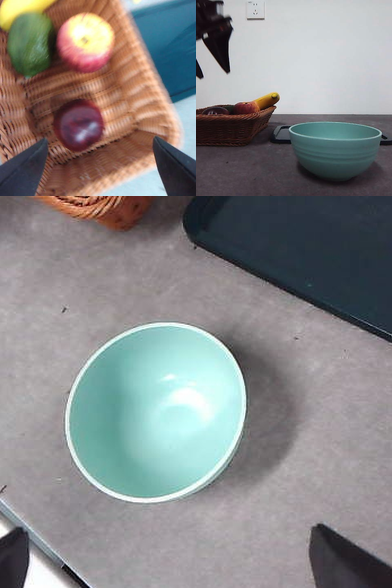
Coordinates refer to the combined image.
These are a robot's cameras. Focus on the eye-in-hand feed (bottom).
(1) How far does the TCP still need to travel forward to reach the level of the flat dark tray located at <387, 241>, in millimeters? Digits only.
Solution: 278
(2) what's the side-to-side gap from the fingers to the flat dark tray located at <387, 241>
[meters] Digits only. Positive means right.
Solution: +0.153
